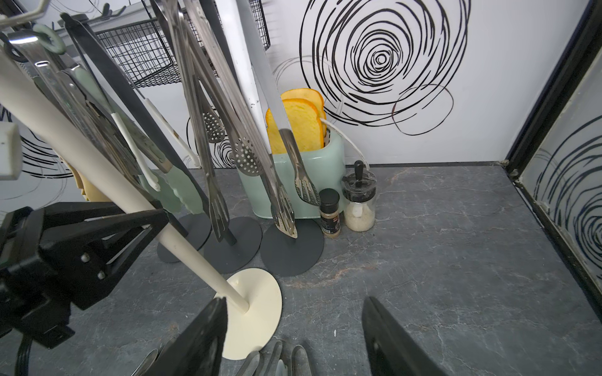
Where is the mint toaster located at [312, 166] left-right relative to the gripper fingers, and how far?
=> Approximately 1.2 inches to the right.
Fingertips: closer than 4 inches to the cream utensil rack located at [195, 257]?
=> No.
By how much should the gripper move forward to bring its tips level with the mint toaster located at [312, 166]?
=> That'd be 11.9 inches.
